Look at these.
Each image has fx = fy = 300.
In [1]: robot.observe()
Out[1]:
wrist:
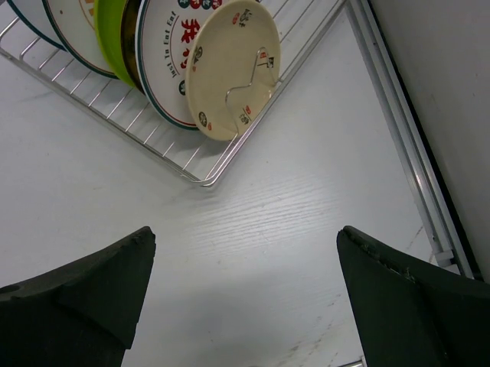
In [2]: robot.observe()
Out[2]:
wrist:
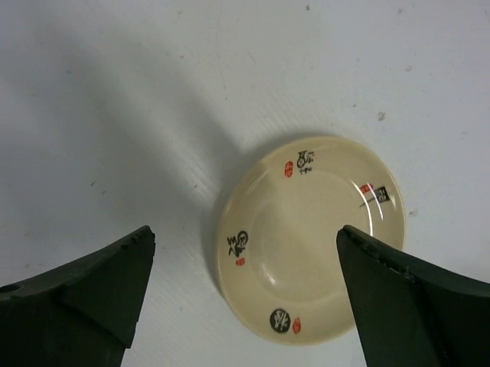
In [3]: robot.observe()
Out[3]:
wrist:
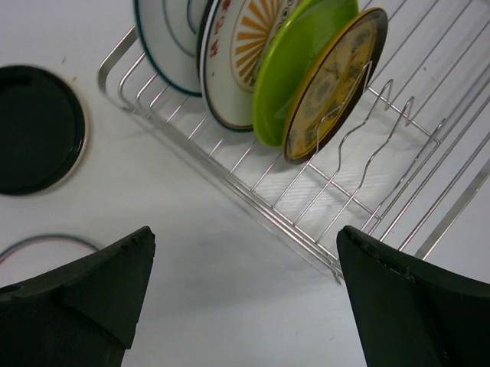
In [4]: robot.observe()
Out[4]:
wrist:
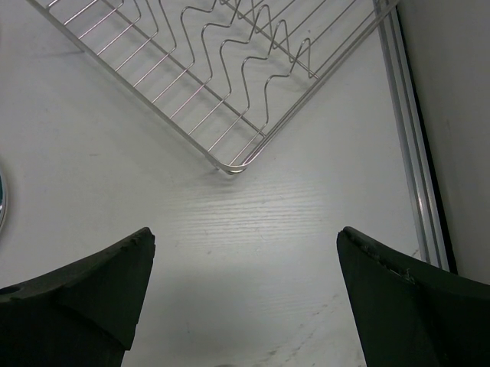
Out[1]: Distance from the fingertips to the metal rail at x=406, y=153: 0.33 m.
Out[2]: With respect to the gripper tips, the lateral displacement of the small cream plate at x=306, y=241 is 0.04 m right.
